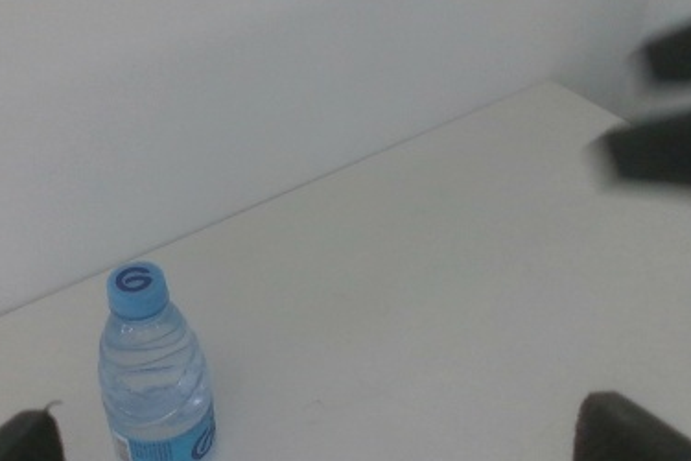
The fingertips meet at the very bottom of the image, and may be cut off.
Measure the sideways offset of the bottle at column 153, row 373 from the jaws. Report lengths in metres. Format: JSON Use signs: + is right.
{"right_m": -0.083}
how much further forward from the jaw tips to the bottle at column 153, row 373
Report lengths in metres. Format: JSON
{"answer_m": 0.307}
